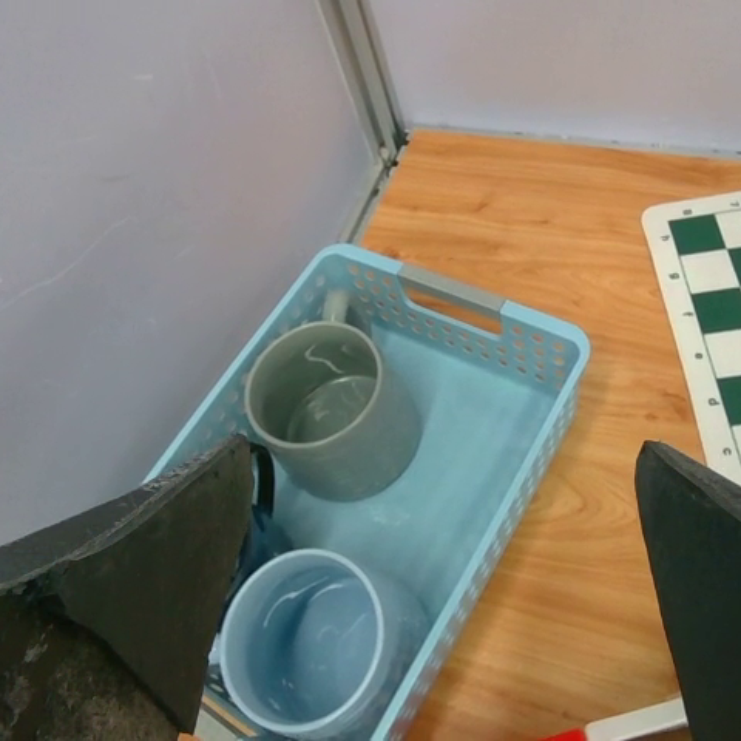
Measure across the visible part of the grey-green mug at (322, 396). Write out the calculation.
True size ≈ 12.1 cm
Edges: (284, 335), (381, 489)
Size in the image = √((381 − 284)² + (489 − 335)²) = 182 px
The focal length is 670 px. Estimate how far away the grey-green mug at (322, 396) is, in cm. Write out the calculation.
Depth = focal length × true size / size in the image = 670 × 12.1 / 182 = 44.5 cm
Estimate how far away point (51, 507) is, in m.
0.400
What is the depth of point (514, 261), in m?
0.550
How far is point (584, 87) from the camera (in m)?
0.577
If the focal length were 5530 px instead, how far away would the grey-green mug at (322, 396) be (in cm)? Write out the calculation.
Depth = focal length × true size / size in the image = 5530 × 12.1 / 182 = 367.7 cm
